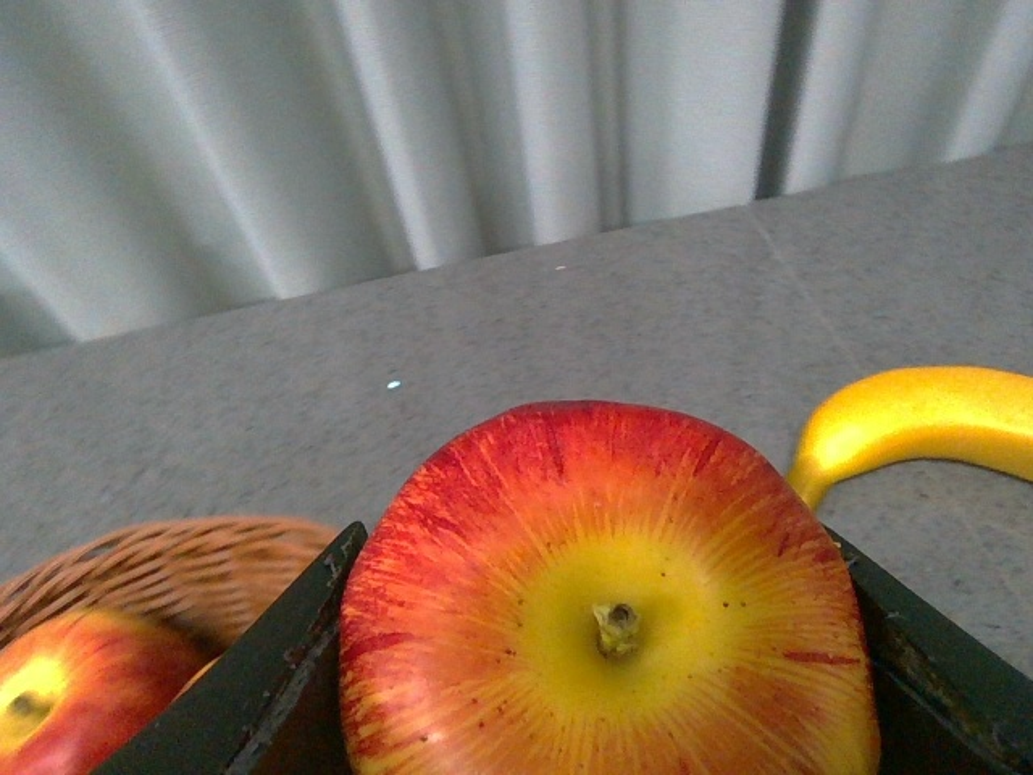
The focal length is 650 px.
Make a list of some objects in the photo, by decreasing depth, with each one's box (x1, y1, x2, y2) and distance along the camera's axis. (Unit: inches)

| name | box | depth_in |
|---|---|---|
| white curtain | [0, 0, 1033, 354] | 15.5 |
| yellow banana | [786, 365, 1033, 510] | 10.6 |
| brown wicker basket | [0, 515, 339, 654] | 9.3 |

